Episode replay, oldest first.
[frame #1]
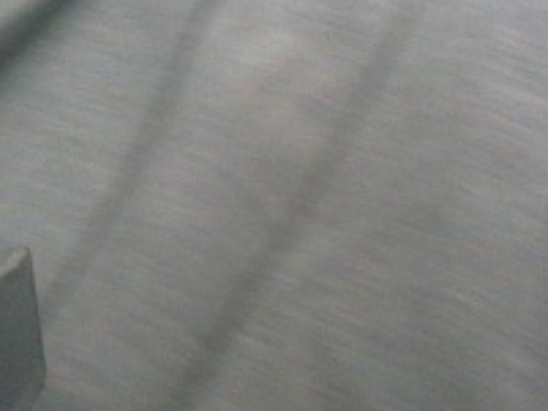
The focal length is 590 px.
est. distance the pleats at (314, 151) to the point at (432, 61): 5.0 cm
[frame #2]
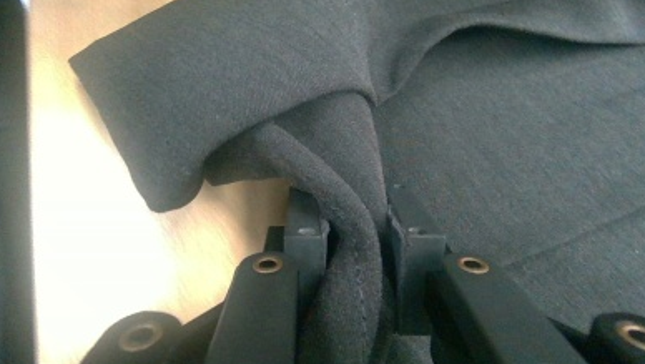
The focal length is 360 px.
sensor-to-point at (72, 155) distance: 12.4 cm
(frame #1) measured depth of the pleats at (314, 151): 16.9 cm
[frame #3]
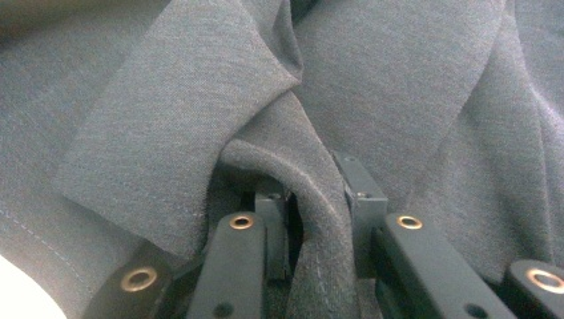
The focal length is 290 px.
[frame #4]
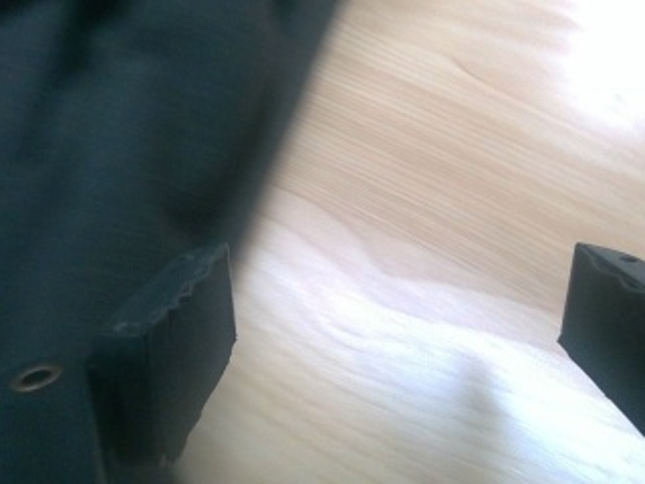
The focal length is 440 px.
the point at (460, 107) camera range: 18.5 cm
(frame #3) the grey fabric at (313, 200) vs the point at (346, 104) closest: the grey fabric at (313, 200)
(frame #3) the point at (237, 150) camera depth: 8.0 cm
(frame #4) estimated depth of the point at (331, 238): 16.2 cm
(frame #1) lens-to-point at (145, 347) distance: 14.3 cm
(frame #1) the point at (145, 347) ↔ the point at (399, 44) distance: 12.0 cm
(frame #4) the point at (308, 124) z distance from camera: 18.8 cm
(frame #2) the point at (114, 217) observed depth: 10.8 cm
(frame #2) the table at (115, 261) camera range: 11.5 cm
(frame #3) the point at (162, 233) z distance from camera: 7.6 cm
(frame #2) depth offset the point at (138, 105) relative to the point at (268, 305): 3.4 cm
